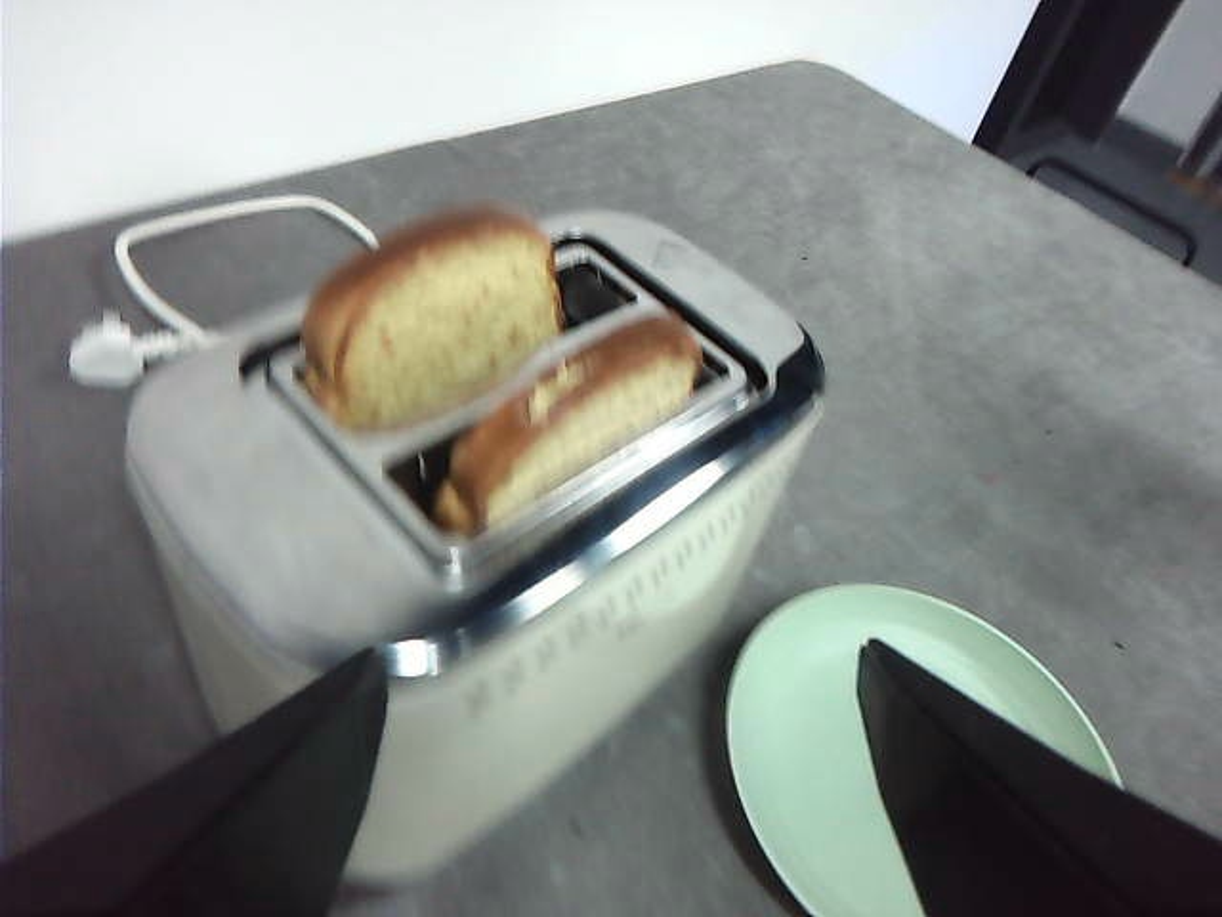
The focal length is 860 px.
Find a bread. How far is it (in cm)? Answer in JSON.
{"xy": [434, 314], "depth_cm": 30.7}
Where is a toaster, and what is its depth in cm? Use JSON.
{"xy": [527, 631], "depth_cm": 26.5}
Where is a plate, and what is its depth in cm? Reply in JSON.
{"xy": [799, 753], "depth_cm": 43.6}
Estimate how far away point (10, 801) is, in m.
0.360
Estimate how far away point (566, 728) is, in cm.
36.0
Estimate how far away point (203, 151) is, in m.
0.650
